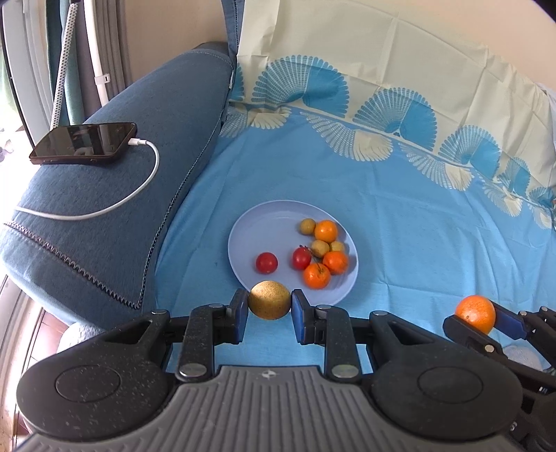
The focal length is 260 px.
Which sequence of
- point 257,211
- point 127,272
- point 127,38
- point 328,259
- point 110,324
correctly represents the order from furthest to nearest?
1. point 127,38
2. point 257,211
3. point 328,259
4. point 127,272
5. point 110,324

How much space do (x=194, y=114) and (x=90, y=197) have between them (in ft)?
0.875

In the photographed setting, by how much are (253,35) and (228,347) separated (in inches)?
26.51

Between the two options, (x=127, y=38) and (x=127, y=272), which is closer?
(x=127, y=272)

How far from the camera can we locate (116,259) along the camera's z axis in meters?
0.240

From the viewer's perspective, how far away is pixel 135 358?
0.060 metres

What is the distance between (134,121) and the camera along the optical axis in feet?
1.013

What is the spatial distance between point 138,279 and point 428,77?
81.2cm

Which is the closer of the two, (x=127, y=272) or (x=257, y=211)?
(x=127, y=272)

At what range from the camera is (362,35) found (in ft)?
1.594

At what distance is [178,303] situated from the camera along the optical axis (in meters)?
0.324

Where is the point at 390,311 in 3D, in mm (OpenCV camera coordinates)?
(183, 121, 355)

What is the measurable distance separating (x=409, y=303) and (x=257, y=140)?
45.2cm

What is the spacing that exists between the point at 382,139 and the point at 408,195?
20.5cm

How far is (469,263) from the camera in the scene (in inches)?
16.95

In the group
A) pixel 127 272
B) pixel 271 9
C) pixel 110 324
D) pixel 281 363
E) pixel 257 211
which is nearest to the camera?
pixel 110 324

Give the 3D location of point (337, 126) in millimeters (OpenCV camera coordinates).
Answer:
(172, -274, 617)

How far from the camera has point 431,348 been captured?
0.062m

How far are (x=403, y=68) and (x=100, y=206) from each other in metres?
0.740

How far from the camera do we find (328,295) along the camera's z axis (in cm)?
35.4

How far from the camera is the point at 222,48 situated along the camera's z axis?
2.002ft

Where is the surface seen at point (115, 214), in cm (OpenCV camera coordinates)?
(-16.7, -2.0, 24.2)
